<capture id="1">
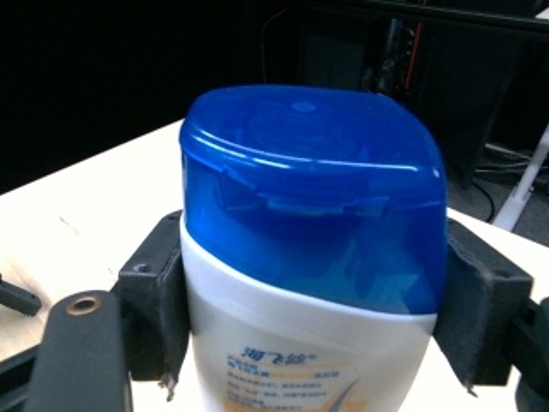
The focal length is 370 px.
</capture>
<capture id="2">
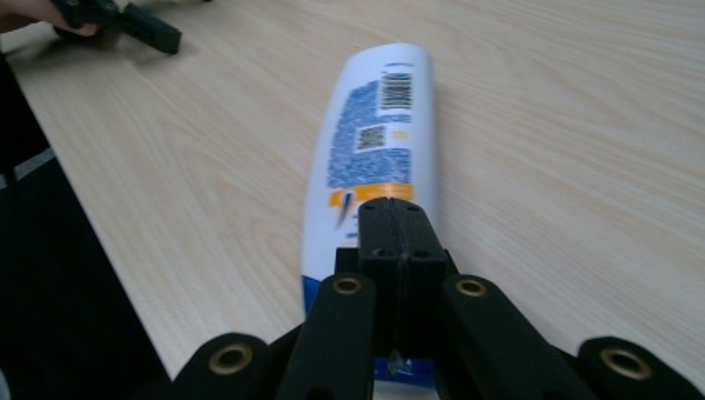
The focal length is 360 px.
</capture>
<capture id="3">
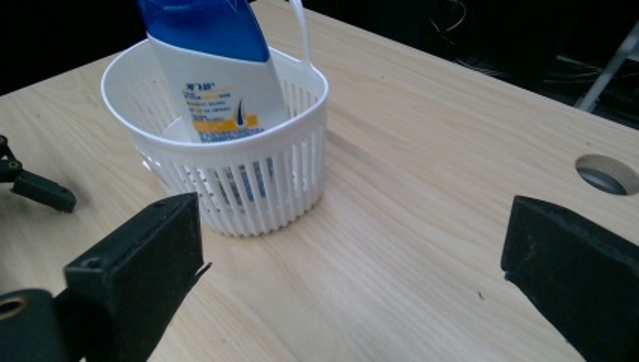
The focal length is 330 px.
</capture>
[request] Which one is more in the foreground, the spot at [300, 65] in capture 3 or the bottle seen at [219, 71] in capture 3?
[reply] The bottle seen at [219, 71] in capture 3
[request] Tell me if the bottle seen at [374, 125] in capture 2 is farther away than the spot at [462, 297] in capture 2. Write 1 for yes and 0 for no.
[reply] 1
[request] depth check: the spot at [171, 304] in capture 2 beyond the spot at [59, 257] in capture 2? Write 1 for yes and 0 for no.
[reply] 0
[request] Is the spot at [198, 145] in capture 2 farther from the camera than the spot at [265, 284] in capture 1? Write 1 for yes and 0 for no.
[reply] 1
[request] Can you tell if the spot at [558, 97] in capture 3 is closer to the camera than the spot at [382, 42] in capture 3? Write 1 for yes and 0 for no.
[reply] 0
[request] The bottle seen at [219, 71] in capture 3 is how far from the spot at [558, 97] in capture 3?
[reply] 177.1 cm
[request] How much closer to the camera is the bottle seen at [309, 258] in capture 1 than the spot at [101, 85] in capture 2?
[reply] 23.5 cm
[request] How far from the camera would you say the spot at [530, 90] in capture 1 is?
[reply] 174.5 cm
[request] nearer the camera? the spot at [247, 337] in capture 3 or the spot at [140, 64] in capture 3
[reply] The spot at [247, 337] in capture 3
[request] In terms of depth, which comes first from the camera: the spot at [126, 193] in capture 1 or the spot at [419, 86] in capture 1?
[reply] The spot at [126, 193] in capture 1
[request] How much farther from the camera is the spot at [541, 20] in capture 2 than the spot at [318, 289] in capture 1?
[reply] 17.6 cm
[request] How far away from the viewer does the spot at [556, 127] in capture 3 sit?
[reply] 32.7 cm
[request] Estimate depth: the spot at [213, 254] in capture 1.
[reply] 6.8 cm
